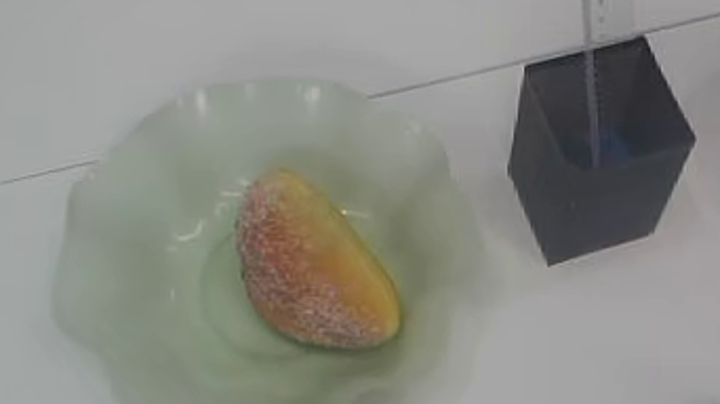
- Okay, and how long is the bread?
1) 106 millimeters
2) 215 millimeters
- 1)
- distance from the plate near column 125, row 325 to the bread near column 318, row 261?
1) 110 millimeters
2) 202 millimeters
- 1)
- Give your best guess for how wide the bread is.
1) 36 millimeters
2) 69 millimeters
3) 134 millimeters
- 2)
- i need the depth for the plate
1) 1991 millimeters
2) 1047 millimeters
3) 550 millimeters
- 3)
- How far does the bread lie from the point of view of this shot?
1) 539 millimeters
2) 307 millimeters
3) 174 millimeters
4) 948 millimeters
- 1)
